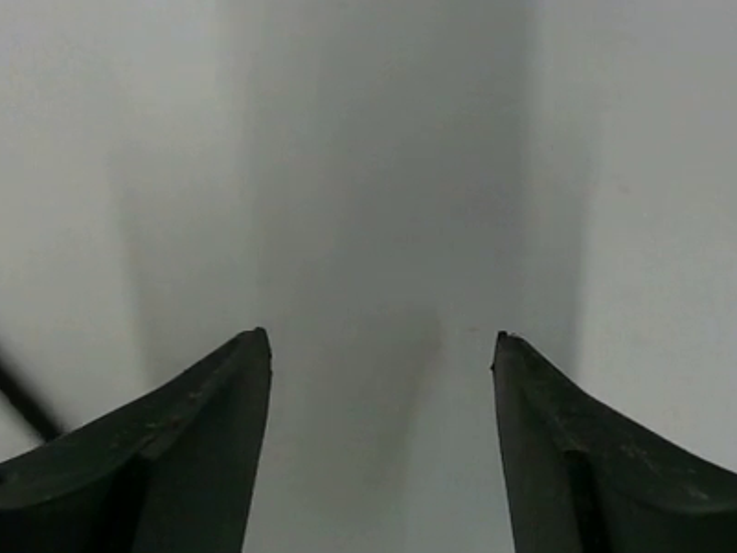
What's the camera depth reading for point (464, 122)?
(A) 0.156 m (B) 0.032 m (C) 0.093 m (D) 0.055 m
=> A
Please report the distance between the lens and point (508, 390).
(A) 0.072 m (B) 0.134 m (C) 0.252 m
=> B
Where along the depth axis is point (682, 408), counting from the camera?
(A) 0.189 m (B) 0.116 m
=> A
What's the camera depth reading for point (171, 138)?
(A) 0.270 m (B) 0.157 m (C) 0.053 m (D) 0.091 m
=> B
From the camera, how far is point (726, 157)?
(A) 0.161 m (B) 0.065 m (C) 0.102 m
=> A
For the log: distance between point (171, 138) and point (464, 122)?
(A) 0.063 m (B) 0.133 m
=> A
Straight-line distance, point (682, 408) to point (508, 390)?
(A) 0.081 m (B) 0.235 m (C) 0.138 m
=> A
